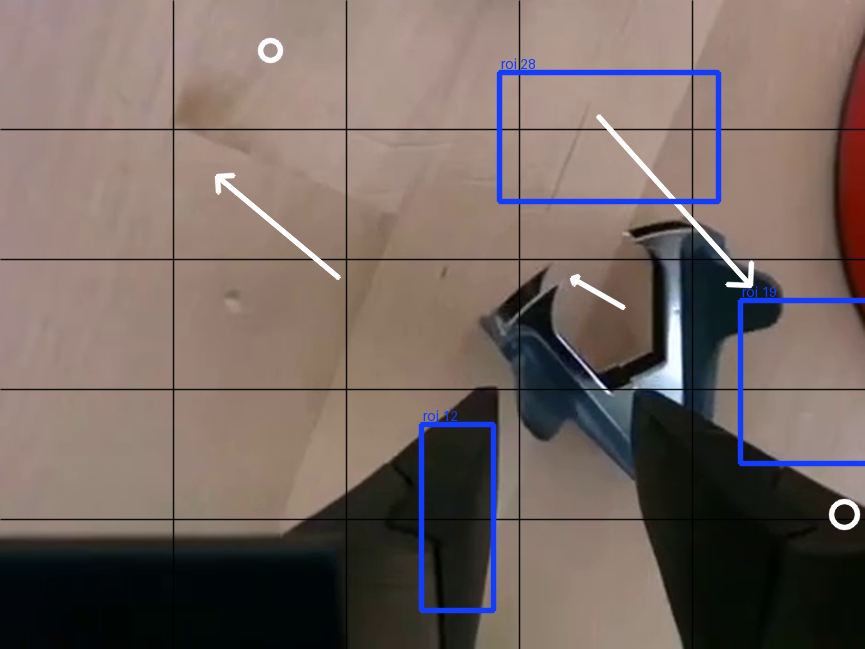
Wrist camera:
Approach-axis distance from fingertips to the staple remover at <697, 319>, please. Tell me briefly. Close to 1.8 centimeters.
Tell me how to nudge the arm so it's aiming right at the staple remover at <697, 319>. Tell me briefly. Slide 2.7 centimeters to the right and 1.1 centimeters up.
